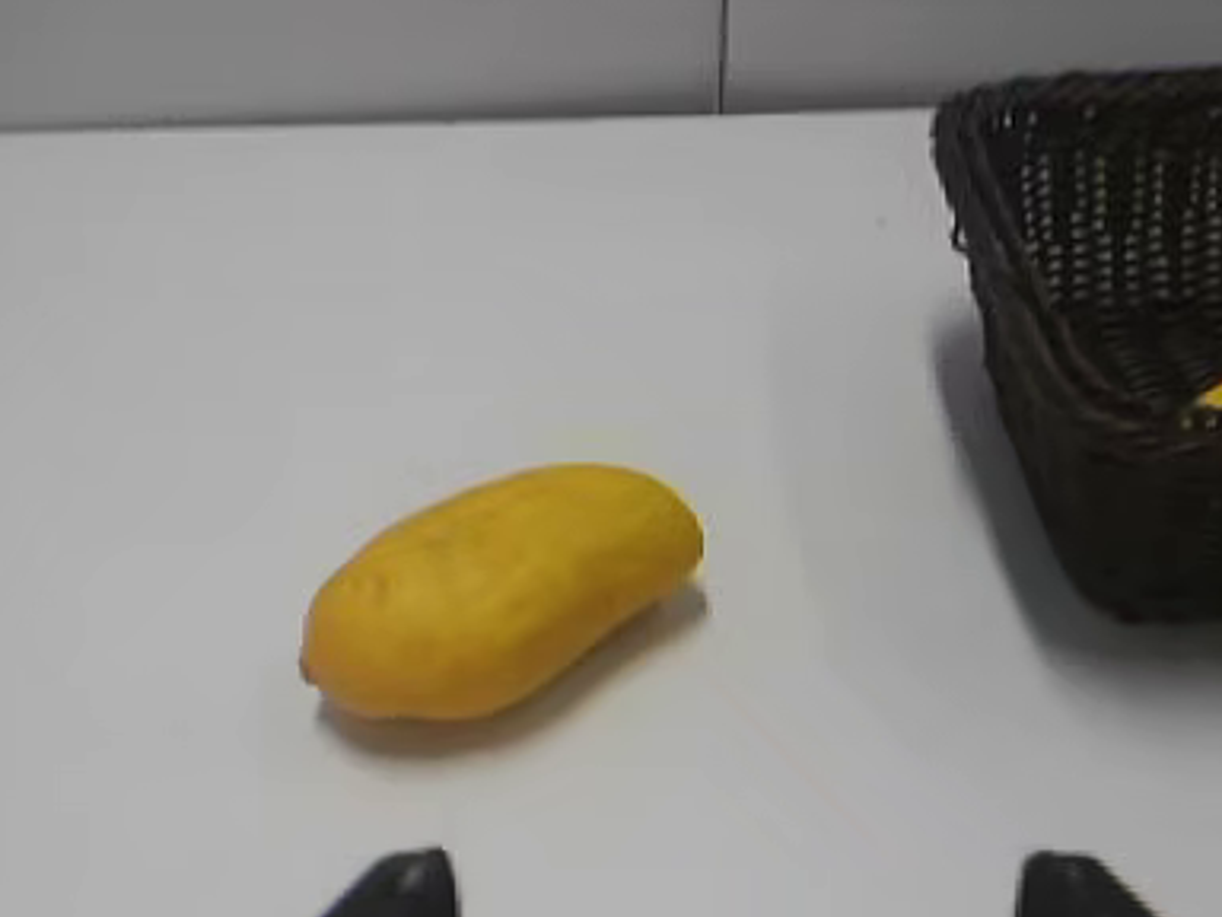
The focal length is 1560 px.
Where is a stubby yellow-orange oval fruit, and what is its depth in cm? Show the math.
Location: (494, 587)
Edges: (316, 683), (680, 501)
Size in the image = √((680 − 316)² + (683 − 501)²) = 407 px
Real size ≈ 11.6 cm
Distance from the camera = focal length × real size ÷ size in the image = 1560 × 11.6 ÷ 407 = 44.5 cm
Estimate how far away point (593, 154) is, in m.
0.67
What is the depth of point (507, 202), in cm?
64.1
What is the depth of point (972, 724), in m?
0.44
